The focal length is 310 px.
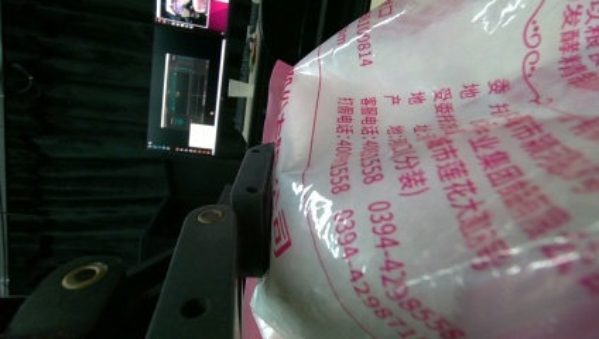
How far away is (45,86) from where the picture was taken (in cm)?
183.9

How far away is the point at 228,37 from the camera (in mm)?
1709

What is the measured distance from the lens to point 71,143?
1922 mm

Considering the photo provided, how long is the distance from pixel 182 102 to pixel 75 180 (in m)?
0.943

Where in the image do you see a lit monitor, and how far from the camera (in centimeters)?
(188, 103), 172.6 centimeters

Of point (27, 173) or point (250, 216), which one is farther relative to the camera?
point (27, 173)

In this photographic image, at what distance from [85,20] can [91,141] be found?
0.723m

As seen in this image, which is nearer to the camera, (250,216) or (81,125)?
(250,216)

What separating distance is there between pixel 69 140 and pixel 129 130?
1.210 feet

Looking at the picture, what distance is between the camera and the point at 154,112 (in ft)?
5.640

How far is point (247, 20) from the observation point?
5.588 feet

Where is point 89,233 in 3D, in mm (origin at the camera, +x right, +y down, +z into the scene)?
(-1396, 435, 2034)

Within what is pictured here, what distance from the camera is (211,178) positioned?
199.2 centimetres

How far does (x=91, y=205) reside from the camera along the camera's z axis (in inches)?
78.98

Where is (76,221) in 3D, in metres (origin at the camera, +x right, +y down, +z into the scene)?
(-1.464, 0.345, 2.009)

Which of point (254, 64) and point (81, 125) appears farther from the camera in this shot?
point (81, 125)

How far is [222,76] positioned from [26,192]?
1.487 m

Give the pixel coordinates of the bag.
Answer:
(440, 175)

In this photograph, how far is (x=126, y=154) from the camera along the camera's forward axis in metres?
1.975
